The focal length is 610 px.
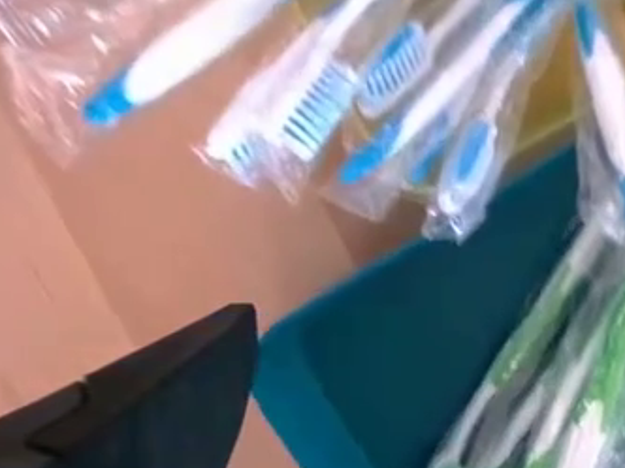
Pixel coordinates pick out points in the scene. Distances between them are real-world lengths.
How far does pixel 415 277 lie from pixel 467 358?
0.043 m

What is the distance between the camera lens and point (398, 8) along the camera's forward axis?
18.0cm

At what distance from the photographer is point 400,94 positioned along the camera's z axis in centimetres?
17.3

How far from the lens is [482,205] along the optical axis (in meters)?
0.174

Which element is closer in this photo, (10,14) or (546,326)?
(10,14)

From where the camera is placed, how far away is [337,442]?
248 millimetres

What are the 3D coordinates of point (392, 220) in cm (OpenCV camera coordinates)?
(3.5, -0.6, 26.1)

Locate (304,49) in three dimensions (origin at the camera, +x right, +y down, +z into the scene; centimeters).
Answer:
(-0.2, -5.1, 17.2)

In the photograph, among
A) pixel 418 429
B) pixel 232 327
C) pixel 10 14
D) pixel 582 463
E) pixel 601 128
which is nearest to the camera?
pixel 232 327

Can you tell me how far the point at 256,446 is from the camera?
262mm

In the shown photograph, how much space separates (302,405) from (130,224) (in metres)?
0.100

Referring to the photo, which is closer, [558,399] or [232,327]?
[232,327]

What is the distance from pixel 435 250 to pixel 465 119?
9.3 cm

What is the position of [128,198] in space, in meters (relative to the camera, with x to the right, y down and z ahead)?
(-0.072, -0.014, 0.260)

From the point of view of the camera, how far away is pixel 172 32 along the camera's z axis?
0.165 metres

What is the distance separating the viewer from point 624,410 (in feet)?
0.773

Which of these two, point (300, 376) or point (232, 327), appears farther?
point (300, 376)

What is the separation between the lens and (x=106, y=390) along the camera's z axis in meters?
0.076

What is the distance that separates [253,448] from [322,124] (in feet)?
0.519

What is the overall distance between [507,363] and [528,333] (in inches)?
0.61

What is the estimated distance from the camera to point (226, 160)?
0.174 metres

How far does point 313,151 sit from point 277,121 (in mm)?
12

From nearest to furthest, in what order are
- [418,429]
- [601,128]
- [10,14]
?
[10,14]
[601,128]
[418,429]
